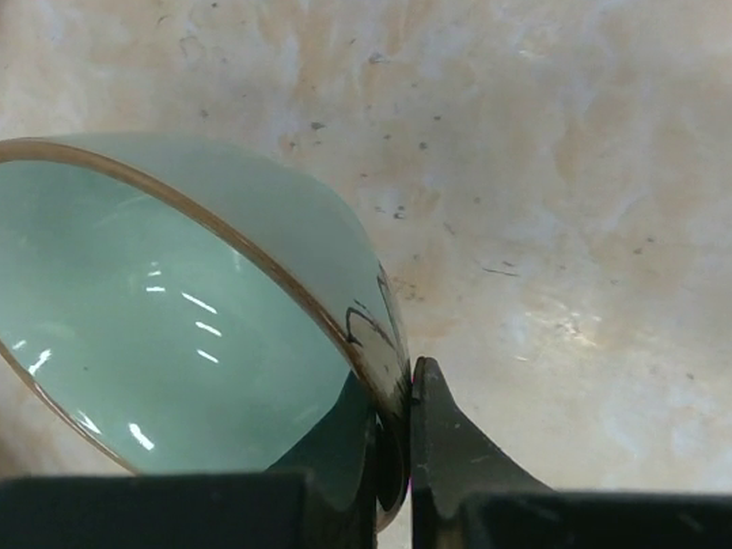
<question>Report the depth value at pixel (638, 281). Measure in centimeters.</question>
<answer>19.4 centimeters.</answer>
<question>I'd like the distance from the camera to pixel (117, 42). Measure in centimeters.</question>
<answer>21.3 centimeters.</answer>
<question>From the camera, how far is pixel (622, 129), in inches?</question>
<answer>7.4 inches.</answer>
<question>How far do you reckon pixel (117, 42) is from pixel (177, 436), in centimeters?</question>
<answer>13.9 centimeters.</answer>
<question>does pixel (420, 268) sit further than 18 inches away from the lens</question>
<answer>No.</answer>
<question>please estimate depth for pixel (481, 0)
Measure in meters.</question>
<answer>0.189 meters.</answer>
